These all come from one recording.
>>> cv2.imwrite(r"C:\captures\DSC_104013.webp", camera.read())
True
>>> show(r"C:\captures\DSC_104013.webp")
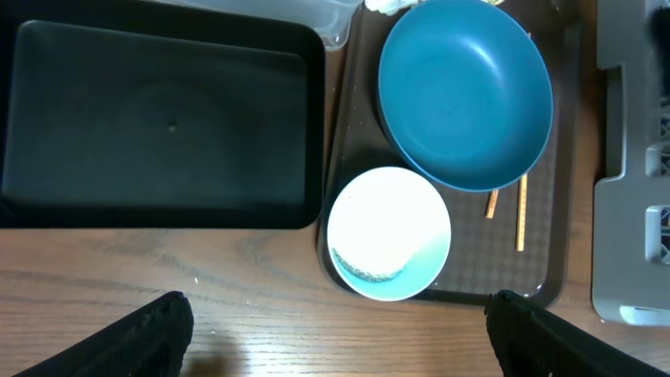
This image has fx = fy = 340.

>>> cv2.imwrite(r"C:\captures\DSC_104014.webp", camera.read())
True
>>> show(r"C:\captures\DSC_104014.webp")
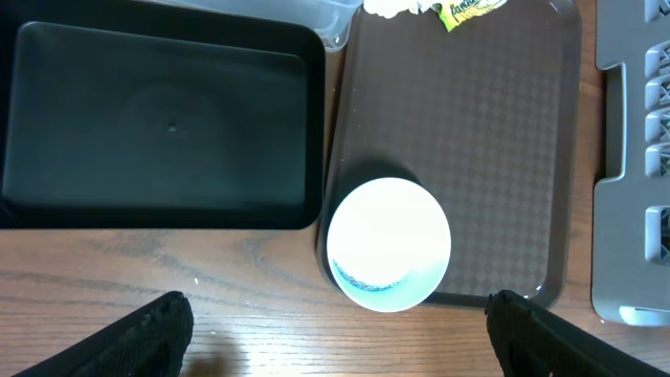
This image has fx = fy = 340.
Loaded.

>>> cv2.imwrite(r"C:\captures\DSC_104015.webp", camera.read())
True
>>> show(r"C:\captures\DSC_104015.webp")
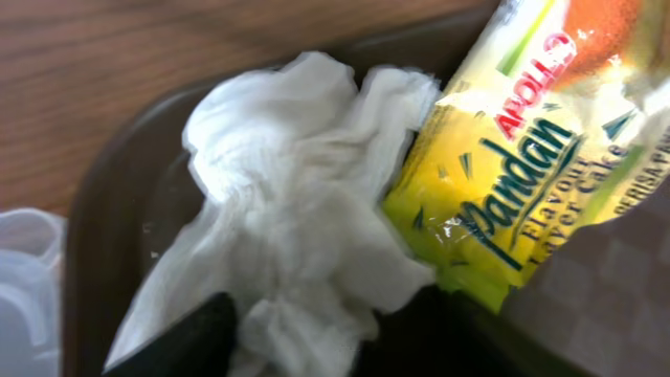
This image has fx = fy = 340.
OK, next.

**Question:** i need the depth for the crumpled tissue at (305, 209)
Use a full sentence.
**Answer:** The camera sees the crumpled tissue at (305, 209) at a depth of 3.4 inches.

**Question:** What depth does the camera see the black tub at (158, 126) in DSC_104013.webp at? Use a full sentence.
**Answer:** The black tub at (158, 126) in DSC_104013.webp lies at roughly 12.0 inches from the camera.

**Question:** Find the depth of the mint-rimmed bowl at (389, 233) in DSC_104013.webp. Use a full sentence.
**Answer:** The distance from the camera to the mint-rimmed bowl at (389, 233) in DSC_104013.webp is 13.5 inches.

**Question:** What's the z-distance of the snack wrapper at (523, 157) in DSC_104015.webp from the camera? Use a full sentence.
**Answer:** The snack wrapper at (523, 157) in DSC_104015.webp is at a depth of 3.7 inches.

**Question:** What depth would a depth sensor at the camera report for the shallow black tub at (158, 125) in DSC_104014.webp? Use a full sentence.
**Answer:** Along the camera's viewing axis, the shallow black tub at (158, 125) in DSC_104014.webp is 12.0 inches out.

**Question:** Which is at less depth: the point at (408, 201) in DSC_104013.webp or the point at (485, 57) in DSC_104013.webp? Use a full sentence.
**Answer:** Of the point at (408, 201) in DSC_104013.webp and the point at (485, 57) in DSC_104013.webp, the shallower in depth is the point at (408, 201) in DSC_104013.webp.

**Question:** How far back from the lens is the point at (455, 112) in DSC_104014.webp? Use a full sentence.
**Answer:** The estimated depth of the point at (455, 112) in DSC_104014.webp from the camera is 15.2 inches.

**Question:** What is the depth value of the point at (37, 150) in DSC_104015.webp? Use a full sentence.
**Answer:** Along the camera's viewing axis, the point at (37, 150) in DSC_104015.webp is 5.2 inches out.

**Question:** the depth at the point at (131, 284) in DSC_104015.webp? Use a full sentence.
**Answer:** From where the picture was taken, the point at (131, 284) in DSC_104015.webp is about 4.3 inches away.

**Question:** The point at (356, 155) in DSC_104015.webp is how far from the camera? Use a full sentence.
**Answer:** Seen from the camera, the point at (356, 155) in DSC_104015.webp lies at a depth of 3.6 inches.

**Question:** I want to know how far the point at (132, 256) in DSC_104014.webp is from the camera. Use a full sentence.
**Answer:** The camera sees the point at (132, 256) in DSC_104014.webp at a depth of 11.5 inches.

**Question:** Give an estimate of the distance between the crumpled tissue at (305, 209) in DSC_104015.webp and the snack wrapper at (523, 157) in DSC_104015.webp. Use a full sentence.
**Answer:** As the crow flies, the crumpled tissue at (305, 209) in DSC_104015.webp to the snack wrapper at (523, 157) in DSC_104015.webp is 2.4 inches.

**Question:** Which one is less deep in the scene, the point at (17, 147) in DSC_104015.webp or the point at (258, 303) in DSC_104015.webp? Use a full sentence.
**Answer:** When the point at (17, 147) in DSC_104015.webp and the point at (258, 303) in DSC_104015.webp are compared by distance to the camera, the closer is the point at (258, 303) in DSC_104015.webp.

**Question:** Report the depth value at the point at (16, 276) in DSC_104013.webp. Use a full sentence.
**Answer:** The range from the camera to the point at (16, 276) in DSC_104013.webp is 10.6 inches.

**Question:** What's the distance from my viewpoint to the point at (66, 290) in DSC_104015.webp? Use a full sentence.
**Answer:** The distance between the lens and the point at (66, 290) in DSC_104015.webp is 4.3 inches.

